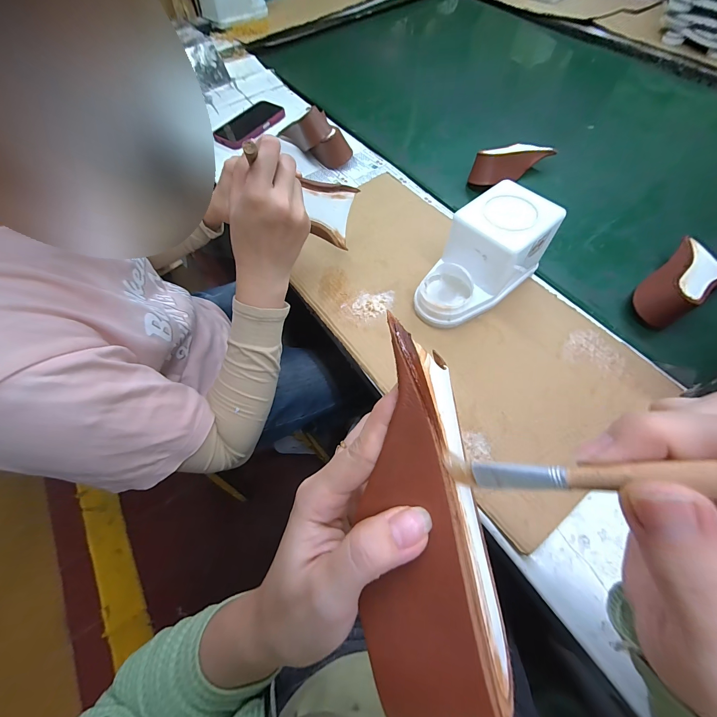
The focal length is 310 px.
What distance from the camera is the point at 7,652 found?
0.962 metres

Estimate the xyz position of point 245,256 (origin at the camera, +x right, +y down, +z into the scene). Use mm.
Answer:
(-101, -91, 282)

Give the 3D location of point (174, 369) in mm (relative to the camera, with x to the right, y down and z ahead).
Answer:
(-241, 14, 412)

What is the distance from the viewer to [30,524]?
41.20 inches

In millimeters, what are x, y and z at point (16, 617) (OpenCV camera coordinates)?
(-1077, 815, 991)

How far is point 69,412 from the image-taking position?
0.705ft

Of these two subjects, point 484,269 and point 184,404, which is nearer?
point 184,404

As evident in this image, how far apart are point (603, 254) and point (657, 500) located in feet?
1.850

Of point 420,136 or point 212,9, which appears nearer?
point 420,136

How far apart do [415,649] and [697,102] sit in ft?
4.159

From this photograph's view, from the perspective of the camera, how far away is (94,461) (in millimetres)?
247

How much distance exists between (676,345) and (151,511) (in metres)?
1.251

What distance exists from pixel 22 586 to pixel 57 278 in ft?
4.555

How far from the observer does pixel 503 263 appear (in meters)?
0.373

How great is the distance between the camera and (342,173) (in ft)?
1.997

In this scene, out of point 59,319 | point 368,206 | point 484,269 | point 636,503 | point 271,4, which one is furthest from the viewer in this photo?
point 271,4

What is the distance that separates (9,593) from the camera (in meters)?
0.998

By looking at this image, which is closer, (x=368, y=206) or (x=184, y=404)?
(x=184, y=404)

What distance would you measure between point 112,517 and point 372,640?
128.4 cm

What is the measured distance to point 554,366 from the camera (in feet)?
1.300

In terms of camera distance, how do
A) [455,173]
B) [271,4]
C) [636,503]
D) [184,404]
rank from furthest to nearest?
[271,4], [455,173], [184,404], [636,503]

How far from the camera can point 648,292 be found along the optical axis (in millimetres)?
431

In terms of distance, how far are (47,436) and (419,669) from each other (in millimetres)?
262
